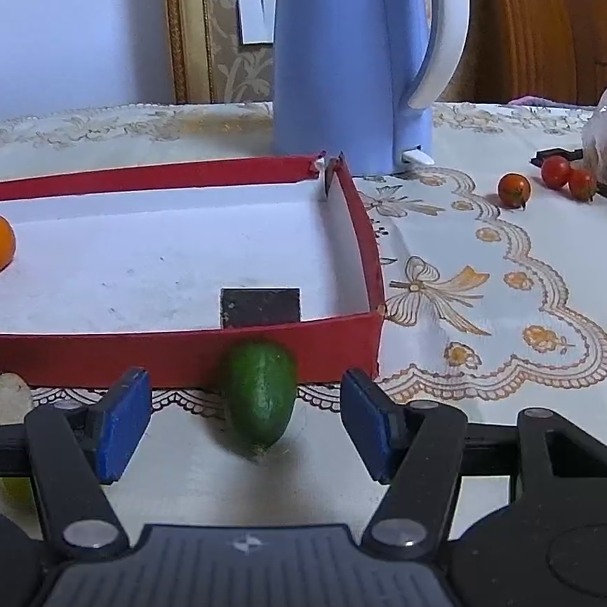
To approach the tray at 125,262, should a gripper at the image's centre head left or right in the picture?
Left
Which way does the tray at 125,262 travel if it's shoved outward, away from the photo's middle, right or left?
Left
